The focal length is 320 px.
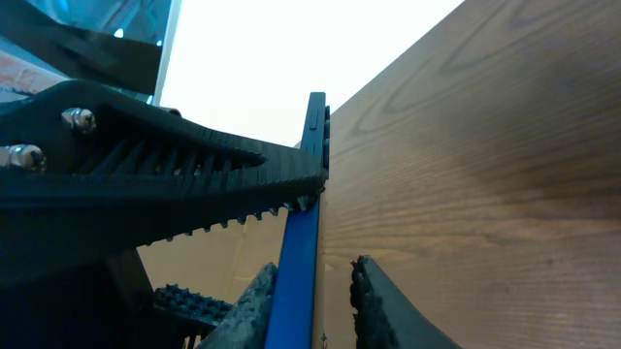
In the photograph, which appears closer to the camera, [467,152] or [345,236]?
[467,152]

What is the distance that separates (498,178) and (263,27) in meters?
0.439

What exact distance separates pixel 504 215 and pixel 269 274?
0.259m

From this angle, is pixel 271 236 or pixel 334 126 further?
pixel 271 236

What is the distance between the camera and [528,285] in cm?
23.4

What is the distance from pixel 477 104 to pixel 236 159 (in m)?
0.343

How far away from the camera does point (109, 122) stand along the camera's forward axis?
8.0 cm

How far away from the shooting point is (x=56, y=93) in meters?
0.074

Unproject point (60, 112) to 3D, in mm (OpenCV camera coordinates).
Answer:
(-57, -14, 73)

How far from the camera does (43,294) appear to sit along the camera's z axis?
89 millimetres

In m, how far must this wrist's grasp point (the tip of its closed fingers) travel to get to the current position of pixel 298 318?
0.034

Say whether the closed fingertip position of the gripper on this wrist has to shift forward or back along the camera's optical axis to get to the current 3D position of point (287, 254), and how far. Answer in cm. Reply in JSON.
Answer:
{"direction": "back", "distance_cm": 2.2}

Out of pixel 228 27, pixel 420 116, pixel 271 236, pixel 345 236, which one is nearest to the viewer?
pixel 420 116

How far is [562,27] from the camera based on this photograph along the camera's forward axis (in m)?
0.291

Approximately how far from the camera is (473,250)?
283 mm

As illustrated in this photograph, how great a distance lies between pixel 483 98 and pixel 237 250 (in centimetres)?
77.7

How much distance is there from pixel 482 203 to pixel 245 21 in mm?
463

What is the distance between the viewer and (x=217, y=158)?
77 mm

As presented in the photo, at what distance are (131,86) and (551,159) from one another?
35.06 inches

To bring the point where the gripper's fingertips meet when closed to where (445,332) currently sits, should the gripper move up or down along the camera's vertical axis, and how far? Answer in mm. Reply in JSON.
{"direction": "down", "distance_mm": 106}

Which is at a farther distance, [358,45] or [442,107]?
[358,45]

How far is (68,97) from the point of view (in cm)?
7.5

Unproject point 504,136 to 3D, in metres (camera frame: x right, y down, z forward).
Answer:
(0.189, -0.036, 0.300)

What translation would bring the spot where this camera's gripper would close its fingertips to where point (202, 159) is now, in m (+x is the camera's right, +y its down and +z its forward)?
(-0.026, -0.038, -0.017)

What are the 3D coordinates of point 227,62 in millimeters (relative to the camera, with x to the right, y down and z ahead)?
(-160, -222, 629)

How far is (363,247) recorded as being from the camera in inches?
16.63

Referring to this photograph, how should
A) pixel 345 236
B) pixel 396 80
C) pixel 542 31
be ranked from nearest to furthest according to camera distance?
1. pixel 542 31
2. pixel 345 236
3. pixel 396 80
